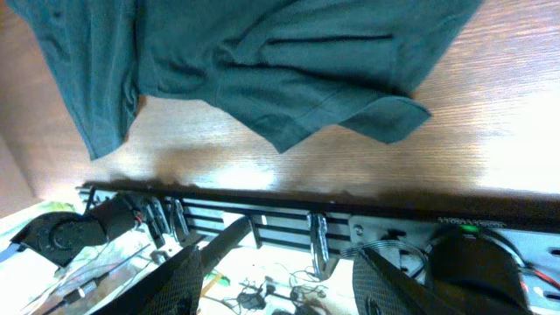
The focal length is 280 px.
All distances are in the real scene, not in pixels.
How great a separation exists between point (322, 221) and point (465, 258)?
131mm

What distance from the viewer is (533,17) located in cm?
18.5

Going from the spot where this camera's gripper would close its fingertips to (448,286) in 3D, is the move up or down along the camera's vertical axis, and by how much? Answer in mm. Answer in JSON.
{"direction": "down", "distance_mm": 53}

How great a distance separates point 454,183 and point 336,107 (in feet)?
0.399

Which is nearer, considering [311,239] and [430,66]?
[430,66]

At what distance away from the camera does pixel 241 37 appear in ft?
0.954

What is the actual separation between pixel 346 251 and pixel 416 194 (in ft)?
0.313

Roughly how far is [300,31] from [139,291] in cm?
24.7

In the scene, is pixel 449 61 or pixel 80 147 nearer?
pixel 449 61

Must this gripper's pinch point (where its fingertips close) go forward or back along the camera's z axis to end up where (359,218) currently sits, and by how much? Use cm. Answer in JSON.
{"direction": "forward", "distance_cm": 18.1}

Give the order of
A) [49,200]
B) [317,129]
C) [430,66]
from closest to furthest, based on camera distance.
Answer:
1. [430,66]
2. [317,129]
3. [49,200]

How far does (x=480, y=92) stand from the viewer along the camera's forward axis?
8.37 inches

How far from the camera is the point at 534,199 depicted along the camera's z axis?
0.220 m

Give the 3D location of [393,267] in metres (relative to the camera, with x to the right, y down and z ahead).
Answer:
(0.031, 0.030, 0.077)

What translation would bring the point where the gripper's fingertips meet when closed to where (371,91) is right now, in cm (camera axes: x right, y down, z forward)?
(7.9, -8.9, 14.3)

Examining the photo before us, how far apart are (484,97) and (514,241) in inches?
4.32

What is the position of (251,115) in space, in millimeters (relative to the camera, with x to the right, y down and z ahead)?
(-29, -46, 321)

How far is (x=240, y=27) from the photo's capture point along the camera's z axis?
0.941 ft

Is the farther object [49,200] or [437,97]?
[49,200]

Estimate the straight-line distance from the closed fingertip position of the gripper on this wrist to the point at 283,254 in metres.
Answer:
0.286

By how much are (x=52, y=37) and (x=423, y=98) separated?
575mm

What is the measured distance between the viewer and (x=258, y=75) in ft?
0.959

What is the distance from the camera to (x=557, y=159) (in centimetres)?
20.4

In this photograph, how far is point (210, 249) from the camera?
0.318 metres

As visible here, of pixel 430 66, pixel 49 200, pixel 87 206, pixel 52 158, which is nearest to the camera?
pixel 430 66

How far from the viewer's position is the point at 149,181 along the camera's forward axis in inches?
18.97

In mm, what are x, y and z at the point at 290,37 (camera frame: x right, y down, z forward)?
(13, -111, 265)
